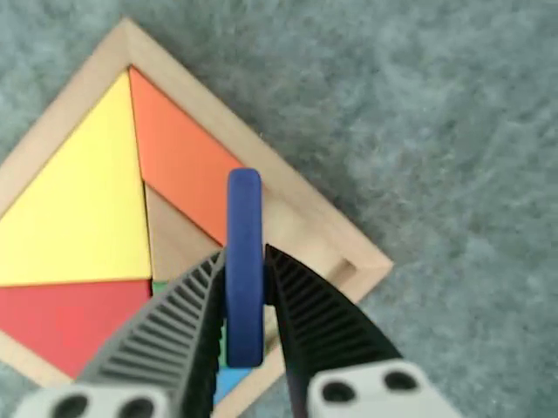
depth excess of the spot at pixel (503,308) over the spot at pixel (105,246) = 1.0 inches
the spot at pixel (492,252)/the spot at pixel (143,206) farther from lens = the spot at pixel (492,252)
depth at the spot at pixel (50,59) = 5.0 inches
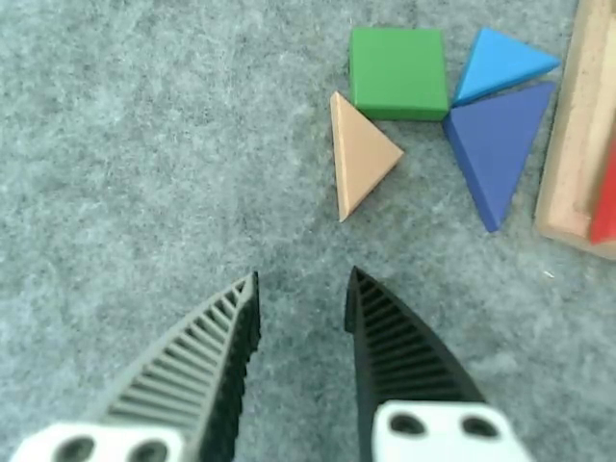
depth excess of the spot at pixel (179,73) over the spot at pixel (91,312) = 0.9 inches
depth at the spot at pixel (223,312) = 4.5 inches
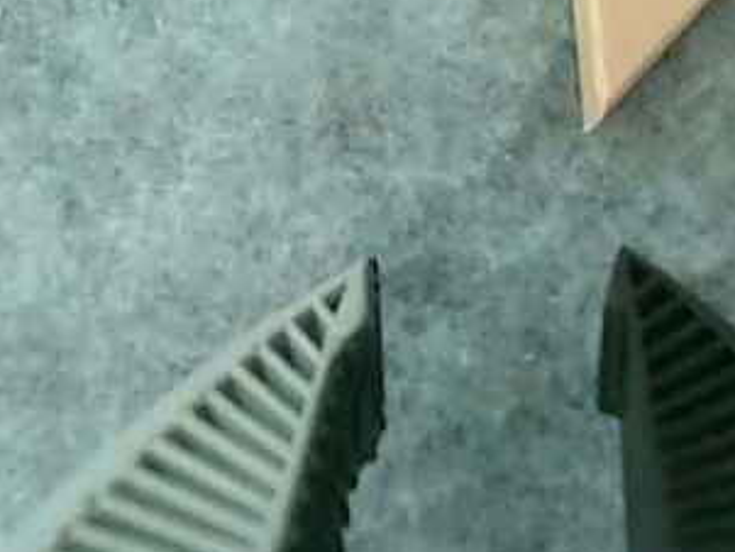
depth at the spot at pixel (18,501) = 5.8 inches
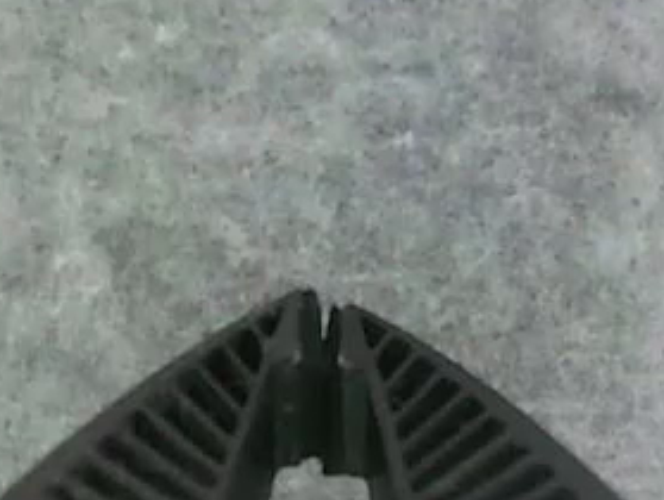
depth at the spot at pixel (265,453) = 4.6 inches
